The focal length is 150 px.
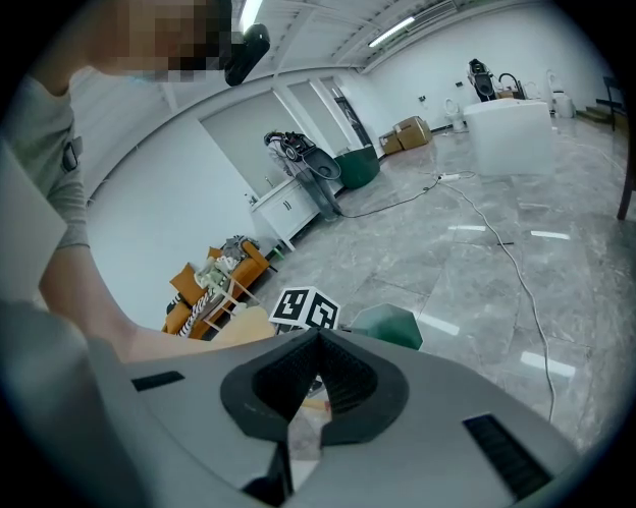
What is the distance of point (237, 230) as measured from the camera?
82.92 inches

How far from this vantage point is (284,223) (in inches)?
78.83

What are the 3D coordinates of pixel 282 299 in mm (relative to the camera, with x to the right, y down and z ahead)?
(-57, 74, 239)

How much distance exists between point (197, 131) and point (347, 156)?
2335 millimetres

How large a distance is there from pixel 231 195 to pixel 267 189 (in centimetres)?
55.8

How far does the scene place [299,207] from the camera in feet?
6.79

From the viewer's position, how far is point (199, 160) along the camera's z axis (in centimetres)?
167.9

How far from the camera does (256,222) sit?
87.62 inches

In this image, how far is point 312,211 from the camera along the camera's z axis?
217.9 cm

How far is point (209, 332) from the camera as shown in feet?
5.60

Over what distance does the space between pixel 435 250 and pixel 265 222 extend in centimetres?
218.4

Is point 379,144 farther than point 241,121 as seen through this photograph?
Yes

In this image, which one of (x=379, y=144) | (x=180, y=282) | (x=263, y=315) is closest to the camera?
(x=263, y=315)

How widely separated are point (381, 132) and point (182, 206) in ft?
15.51

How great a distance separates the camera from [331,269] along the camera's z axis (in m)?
1.27

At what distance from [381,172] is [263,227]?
2359mm

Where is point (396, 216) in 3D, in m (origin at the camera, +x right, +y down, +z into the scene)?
(0.713, -0.342, 1.278)

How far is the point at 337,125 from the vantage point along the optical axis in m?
2.91

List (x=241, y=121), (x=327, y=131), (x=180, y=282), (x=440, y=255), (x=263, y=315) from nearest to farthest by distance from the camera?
(x=263, y=315)
(x=440, y=255)
(x=180, y=282)
(x=241, y=121)
(x=327, y=131)

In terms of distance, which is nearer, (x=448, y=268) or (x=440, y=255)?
(x=448, y=268)

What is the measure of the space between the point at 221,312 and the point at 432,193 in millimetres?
2536

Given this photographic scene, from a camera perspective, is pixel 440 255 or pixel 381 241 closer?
pixel 440 255

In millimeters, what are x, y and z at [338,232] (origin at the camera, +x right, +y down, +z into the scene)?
(236, -241, 1712)
